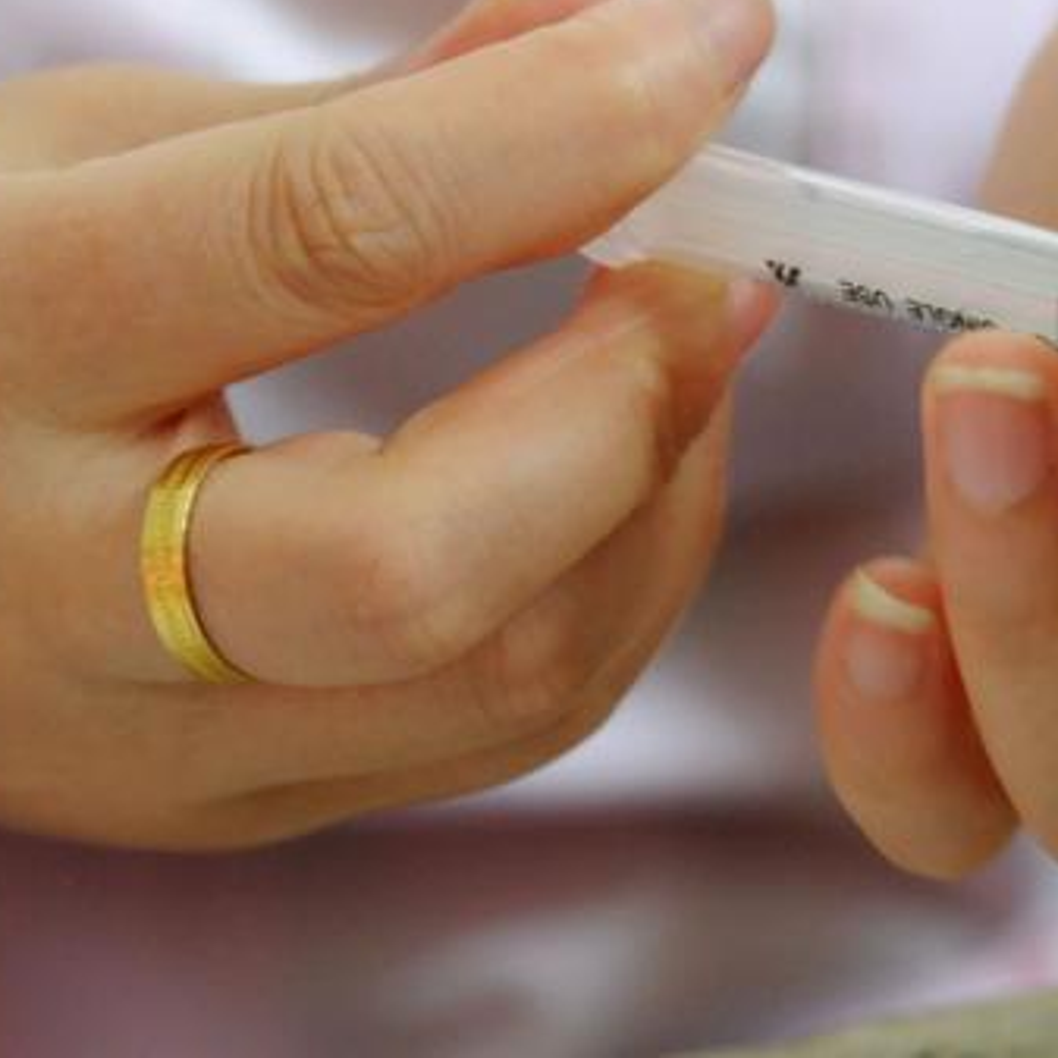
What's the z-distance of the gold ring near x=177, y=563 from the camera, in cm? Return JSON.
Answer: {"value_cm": 31.6}
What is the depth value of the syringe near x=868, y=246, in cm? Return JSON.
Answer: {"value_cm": 33.0}
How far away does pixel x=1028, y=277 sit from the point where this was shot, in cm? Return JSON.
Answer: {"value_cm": 32.4}
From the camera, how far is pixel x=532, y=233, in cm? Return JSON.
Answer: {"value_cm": 31.9}
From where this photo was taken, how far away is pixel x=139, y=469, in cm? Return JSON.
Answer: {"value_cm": 32.4}
